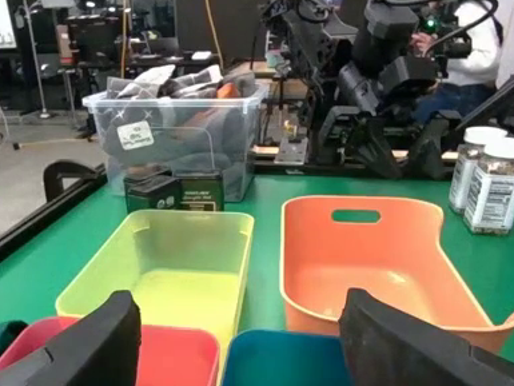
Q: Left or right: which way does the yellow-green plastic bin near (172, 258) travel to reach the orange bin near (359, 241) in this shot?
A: right
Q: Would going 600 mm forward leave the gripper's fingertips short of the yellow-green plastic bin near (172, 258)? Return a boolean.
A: false
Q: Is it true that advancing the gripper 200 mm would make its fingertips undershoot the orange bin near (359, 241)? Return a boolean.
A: true
